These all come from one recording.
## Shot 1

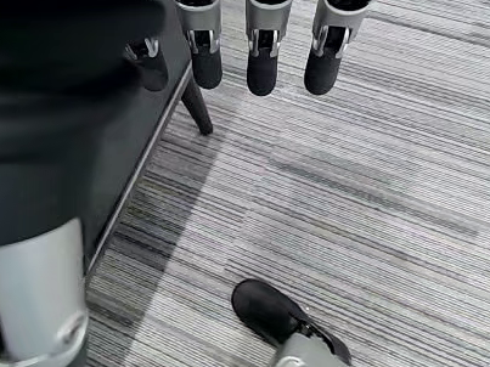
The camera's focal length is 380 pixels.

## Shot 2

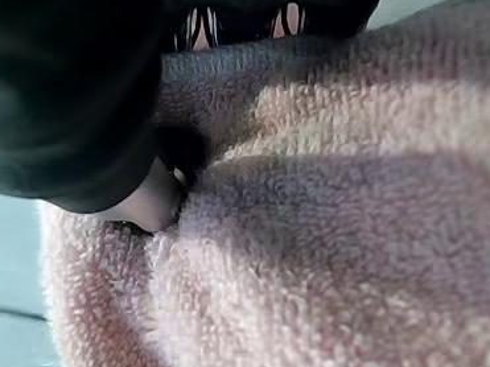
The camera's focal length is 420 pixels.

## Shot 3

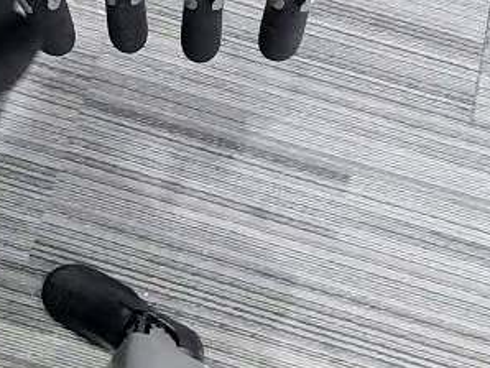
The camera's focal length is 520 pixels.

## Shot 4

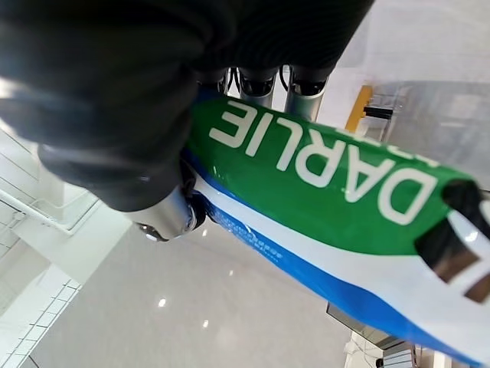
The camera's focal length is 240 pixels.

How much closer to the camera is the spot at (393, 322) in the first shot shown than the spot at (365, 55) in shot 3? 10.5 centimeters
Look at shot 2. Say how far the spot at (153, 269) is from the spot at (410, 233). 6.3 centimeters
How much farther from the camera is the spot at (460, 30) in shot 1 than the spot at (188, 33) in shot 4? 59.9 centimeters
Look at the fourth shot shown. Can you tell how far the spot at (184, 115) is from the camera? 7.1 centimeters
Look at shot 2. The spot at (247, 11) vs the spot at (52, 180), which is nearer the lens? the spot at (52, 180)
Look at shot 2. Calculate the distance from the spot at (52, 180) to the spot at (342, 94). 6.4 centimeters
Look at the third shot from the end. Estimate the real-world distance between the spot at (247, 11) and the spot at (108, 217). 5.5 centimeters
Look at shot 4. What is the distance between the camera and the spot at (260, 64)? 9.0 centimeters
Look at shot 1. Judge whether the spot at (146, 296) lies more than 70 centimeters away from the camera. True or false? false
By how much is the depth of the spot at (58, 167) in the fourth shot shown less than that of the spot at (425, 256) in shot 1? 49.4 centimeters
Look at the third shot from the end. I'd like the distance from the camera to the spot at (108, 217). 8.4 centimeters
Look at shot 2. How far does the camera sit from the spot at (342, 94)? 9.7 centimeters
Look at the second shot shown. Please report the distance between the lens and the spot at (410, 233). 10.6 centimeters
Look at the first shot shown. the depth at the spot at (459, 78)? 62.4 centimeters
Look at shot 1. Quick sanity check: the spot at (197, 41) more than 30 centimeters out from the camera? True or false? false
